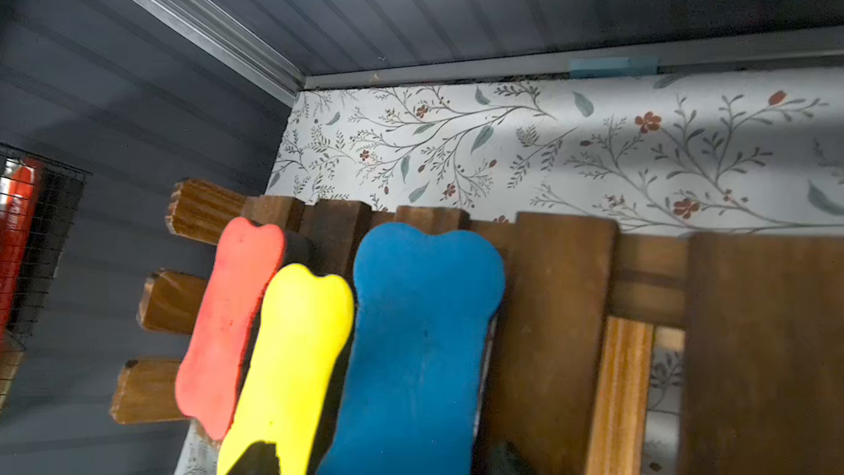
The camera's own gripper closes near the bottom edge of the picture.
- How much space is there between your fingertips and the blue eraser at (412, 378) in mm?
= 19
